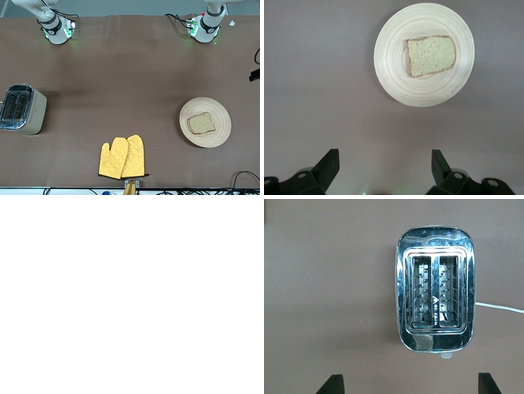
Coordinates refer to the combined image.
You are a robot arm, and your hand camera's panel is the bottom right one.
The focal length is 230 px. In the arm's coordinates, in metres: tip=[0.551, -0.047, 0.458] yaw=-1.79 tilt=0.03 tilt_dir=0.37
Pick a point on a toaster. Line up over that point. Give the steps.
Toaster: pixel (435, 297)
Going straight down, the gripper lands at: (422, 310)
Error right in the picture ≈ 0.027 m
Error up in the picture ≈ 0.027 m
Picture right, in the arm's axes = (cos(yaw), sin(yaw)) = (cos(-1.79), sin(-1.79)) = (-0.217, -0.976)
Picture up, in the arm's axes = (-sin(yaw), cos(yaw)) = (0.976, -0.217)
Move = error right * picture right + error up * picture up = 0.027 * (-0.217, -0.976) + 0.027 * (0.976, -0.217) = (0.020, -0.032) m
Goal = tip + move = (0.551, -0.047) + (0.020, -0.032) = (0.571, -0.079) m
Distance to move = sqrt(0.020^2 + (-0.032)^2) = 0.038 m
Already lined up (within 0.02 m)? 0.038 >= 0.02, so no
